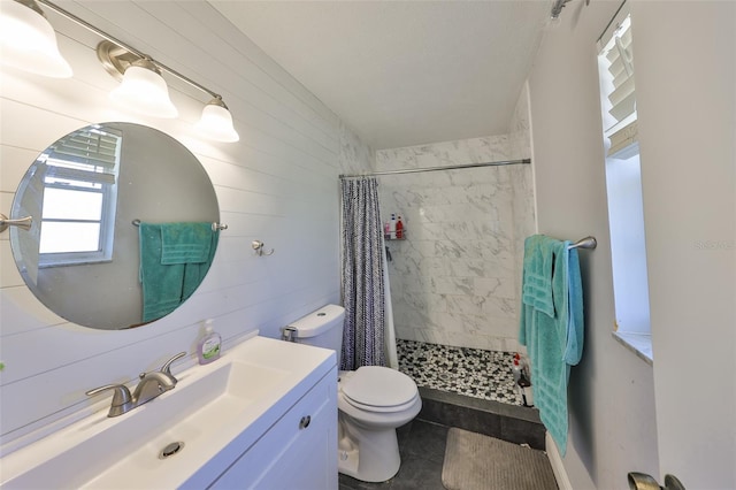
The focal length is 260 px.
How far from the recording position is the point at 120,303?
83cm

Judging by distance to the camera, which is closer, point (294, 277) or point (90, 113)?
point (90, 113)

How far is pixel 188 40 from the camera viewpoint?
104 centimetres

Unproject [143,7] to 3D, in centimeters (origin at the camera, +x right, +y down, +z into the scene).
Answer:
(-78, -83, 90)

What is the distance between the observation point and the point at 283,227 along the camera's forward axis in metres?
1.52

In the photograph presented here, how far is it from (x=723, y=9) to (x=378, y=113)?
2.01 metres

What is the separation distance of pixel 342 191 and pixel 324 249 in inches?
21.2

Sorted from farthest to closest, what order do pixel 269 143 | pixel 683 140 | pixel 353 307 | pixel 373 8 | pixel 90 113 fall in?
1. pixel 353 307
2. pixel 269 143
3. pixel 373 8
4. pixel 90 113
5. pixel 683 140

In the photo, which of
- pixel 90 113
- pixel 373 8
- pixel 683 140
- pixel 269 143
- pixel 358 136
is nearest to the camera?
pixel 683 140

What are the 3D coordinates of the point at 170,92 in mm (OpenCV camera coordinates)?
(-748, -578, 974)

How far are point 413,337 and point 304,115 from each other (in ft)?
7.94

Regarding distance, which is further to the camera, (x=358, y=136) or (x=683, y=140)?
(x=358, y=136)

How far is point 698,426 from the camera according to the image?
347 millimetres

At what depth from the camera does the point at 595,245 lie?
88 cm

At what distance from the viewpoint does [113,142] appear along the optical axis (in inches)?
32.3

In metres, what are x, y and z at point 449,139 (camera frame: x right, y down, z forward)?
(0.85, -1.11, 2.70)

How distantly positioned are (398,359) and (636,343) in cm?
205

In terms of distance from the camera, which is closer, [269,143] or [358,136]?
[269,143]

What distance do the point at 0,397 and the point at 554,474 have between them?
2.27 meters

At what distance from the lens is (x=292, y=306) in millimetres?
1569

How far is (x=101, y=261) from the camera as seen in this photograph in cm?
79

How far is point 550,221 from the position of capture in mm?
1305

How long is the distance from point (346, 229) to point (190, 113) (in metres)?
1.29
